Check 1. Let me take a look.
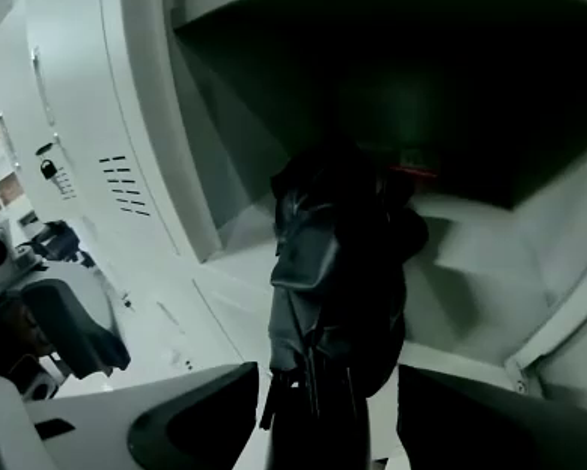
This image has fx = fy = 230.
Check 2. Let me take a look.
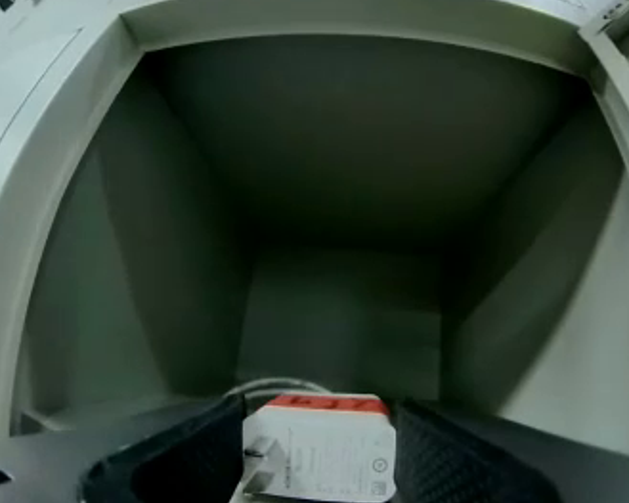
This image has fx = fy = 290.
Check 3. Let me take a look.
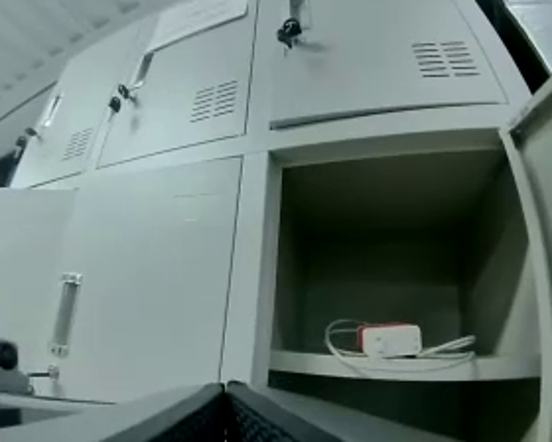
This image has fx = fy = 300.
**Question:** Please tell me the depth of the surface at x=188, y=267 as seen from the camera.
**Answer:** 29.7 centimetres

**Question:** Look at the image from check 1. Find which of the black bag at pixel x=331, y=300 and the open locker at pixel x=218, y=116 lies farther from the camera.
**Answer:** the open locker

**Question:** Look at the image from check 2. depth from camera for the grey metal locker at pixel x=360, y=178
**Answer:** 28.0 centimetres

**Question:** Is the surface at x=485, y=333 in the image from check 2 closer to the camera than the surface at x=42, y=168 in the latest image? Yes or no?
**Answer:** yes

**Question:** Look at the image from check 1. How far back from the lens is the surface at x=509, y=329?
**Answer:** 10.6 centimetres

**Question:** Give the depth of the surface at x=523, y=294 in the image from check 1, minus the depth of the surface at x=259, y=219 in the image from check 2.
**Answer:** -28.9 centimetres

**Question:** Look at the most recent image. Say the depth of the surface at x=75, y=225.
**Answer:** 36.9 centimetres

